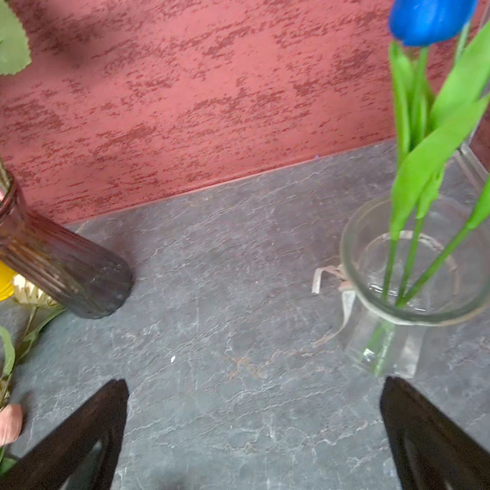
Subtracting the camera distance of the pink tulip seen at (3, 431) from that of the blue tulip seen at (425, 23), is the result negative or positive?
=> negative
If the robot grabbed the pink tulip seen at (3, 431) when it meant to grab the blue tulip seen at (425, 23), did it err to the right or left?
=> left
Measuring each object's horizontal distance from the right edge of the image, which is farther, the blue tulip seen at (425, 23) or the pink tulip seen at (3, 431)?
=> the pink tulip
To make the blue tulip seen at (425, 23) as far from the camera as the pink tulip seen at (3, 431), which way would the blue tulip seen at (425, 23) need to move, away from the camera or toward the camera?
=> away from the camera
